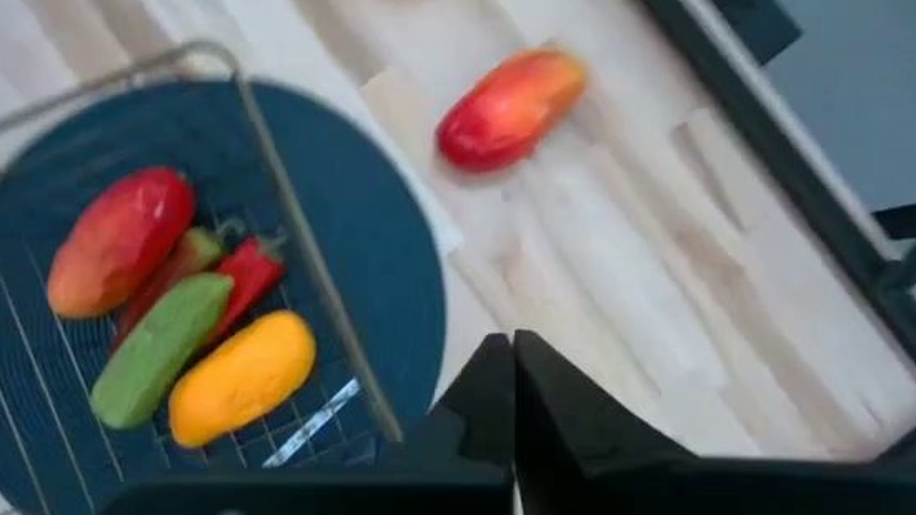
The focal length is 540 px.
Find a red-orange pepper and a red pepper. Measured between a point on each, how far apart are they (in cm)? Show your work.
Red-orange pepper: at (502, 119), depth ≈ 37.1 cm
Red pepper: at (253, 264), depth ≈ 37.6 cm
Gap across the image ≈ 20.0 cm
Depth gap = 37.6 − 37.1 = 0.5 cm
Straight-line distance = √(gap across the image² + depth gap²) = √(20.0² + 0.5²) = 20.0 cm
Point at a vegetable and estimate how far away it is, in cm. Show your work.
Pixel: (253, 370)
Opposite edges: (170, 427), (310, 334)
Span in pixels = √((310 − 170)² + (427 − 334)²) = 168 px
Real span ≈ 10.8 cm
Distance from the camera = focal length × real span ÷ span in pixels = 540 × 10.8 ÷ 168 = 34.7 cm
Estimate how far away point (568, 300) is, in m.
0.42
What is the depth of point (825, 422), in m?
0.41
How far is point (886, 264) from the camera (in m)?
0.40
